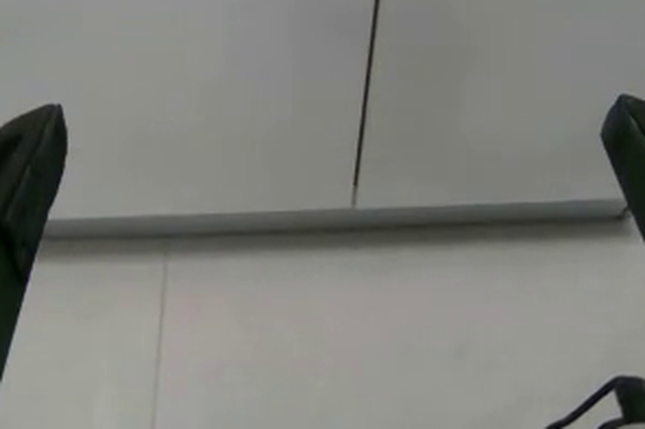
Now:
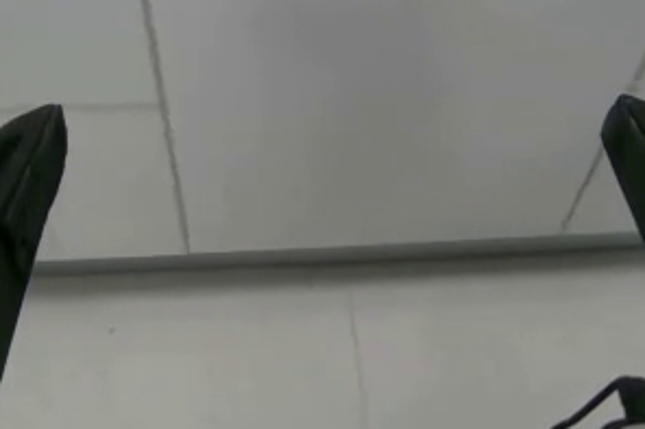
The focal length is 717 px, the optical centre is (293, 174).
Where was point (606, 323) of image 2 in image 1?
[411, 301]
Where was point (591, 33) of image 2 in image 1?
[305, 6]
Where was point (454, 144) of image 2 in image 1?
[208, 116]
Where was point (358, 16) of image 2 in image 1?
out of view
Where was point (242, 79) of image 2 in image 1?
out of view
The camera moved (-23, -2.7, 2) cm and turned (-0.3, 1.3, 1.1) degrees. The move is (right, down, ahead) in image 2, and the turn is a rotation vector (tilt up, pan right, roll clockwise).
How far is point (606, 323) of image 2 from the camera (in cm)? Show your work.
In image 1: (411, 301)
Lens distortion: small
Without the rotation = (411, 301) rotated by (0.3, -1.3, -1.1) degrees = (397, 295)
Parallax in x = 397 - 606 = -209 px
Pixels from centre = 397 - 293 = 104 px
Depth = (focal length · move right - pixels from centre · move ahead) / parallax = (717 · (-23) - 104 · 2) / (-209) = (-16491 - 208) / (-209) = -16699 / (-209) = 79.9 cm
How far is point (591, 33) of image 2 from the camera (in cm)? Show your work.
In image 1: (305, 6)
Lens distortion: small
Without the rotation = (305, 6) rotated by (0.3, -1.3, -1.1) degrees = (285, 2)
Parallax in x = 285 - 591 = -306 px
Pixels from centre = 285 - 293 = -8 px
Depth = (focal length · move right - pixels from centre · move ahead) / parallax = (717 · (-23) - (-8) · 2) / (-306) = (-16491 - (-16)) / (-306) = -16475 / (-306) = 53.8 cm
